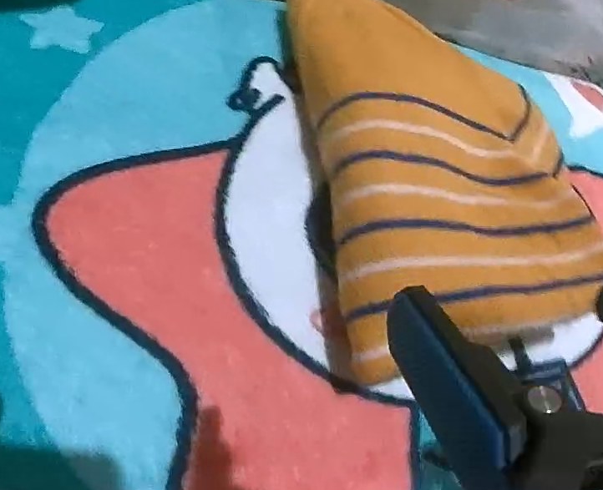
the spot at [239, 473] distance to camera: 236 millimetres.
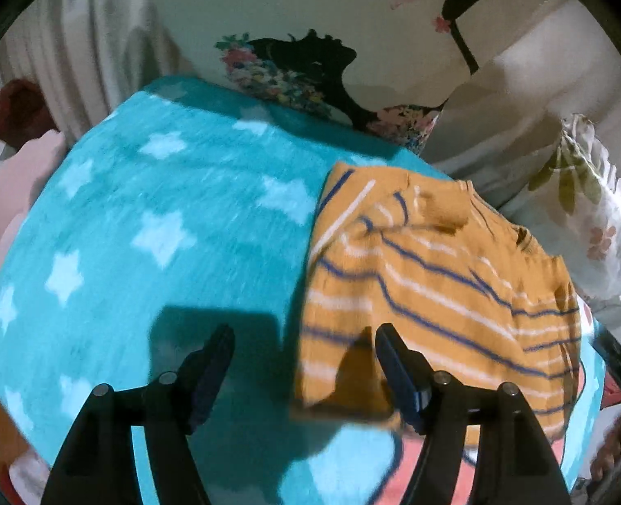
the spot at [275, 356] distance to camera: 160 millimetres.
